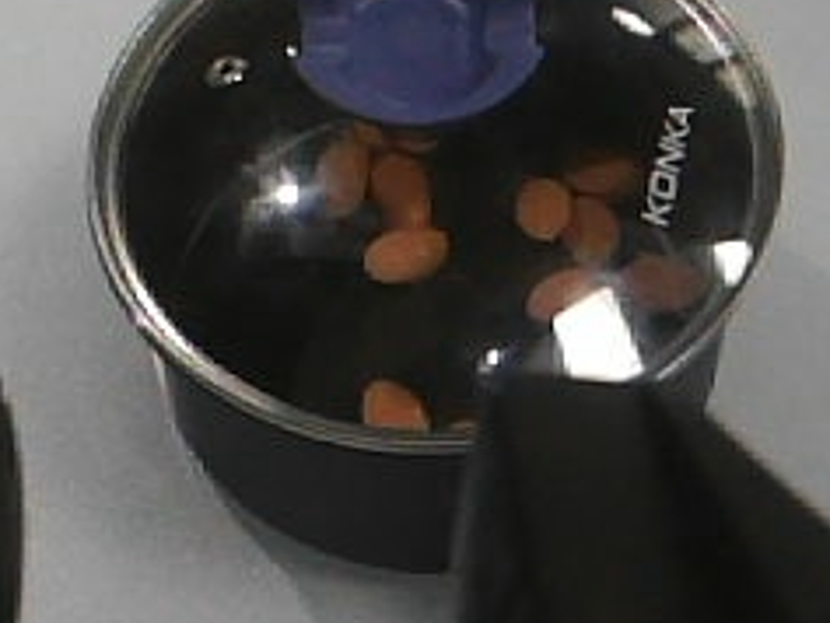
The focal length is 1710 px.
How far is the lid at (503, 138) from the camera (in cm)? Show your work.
Real span ~ 17.1 cm
Edges: (102, 254), (758, 65)
Span in the image = sqrt((758 - 102)**2 + (254 - 65)**2) = 683 px
Distance from the camera = focal length * real span / span in the image = 1710 * 17.1 / 683 = 42.8 cm
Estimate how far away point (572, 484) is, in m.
0.100
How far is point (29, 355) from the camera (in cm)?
51.4
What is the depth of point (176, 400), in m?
0.469
